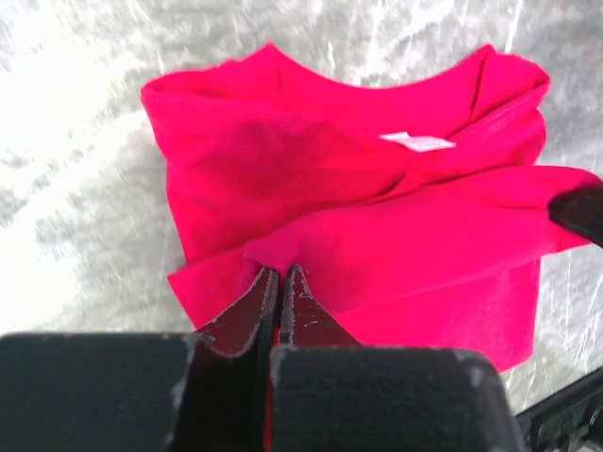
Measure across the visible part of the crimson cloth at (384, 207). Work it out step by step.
Actual size ≈ 20.7 cm
Edge pixels: (171, 206), (547, 208)
Size in the image = √((547 − 171)² + (208 − 206)²) = 376 px
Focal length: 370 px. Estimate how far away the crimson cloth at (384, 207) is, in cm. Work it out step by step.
Distance from the camera = focal length × actual size ÷ size in the image = 370 × 20.7 ÷ 376 = 20.4 cm
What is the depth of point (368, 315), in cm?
22.2
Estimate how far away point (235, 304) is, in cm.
10.0
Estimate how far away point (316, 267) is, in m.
0.172
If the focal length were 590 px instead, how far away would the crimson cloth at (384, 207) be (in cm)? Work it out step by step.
Distance from the camera = focal length × actual size ÷ size in the image = 590 × 20.7 ÷ 376 = 32.5 cm
